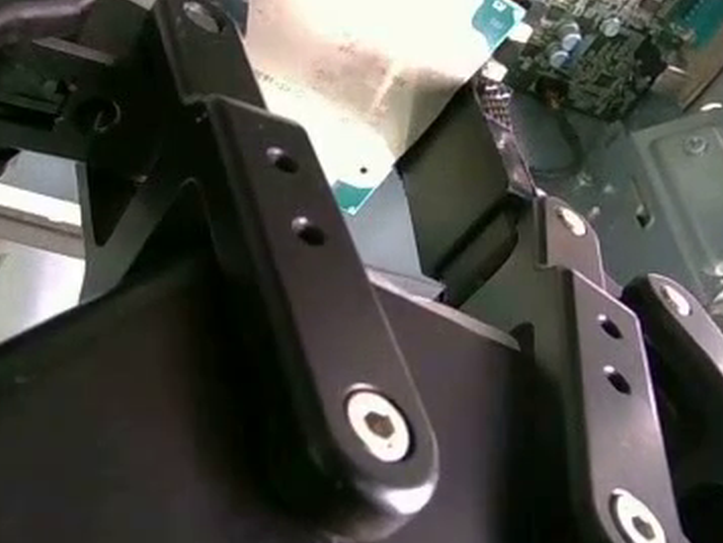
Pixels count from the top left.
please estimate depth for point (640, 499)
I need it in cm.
around 8.3 cm
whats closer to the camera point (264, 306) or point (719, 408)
point (264, 306)
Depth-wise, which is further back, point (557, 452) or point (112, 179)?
point (112, 179)
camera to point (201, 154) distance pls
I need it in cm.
around 9.1 cm
